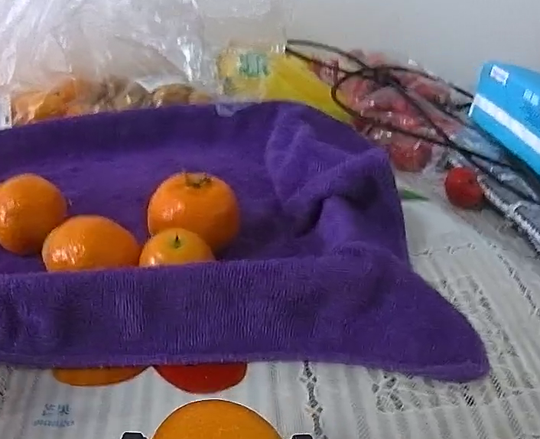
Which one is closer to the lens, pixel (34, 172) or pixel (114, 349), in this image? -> pixel (114, 349)
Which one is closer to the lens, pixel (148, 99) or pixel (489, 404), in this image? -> pixel (489, 404)
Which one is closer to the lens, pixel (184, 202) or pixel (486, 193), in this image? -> pixel (184, 202)
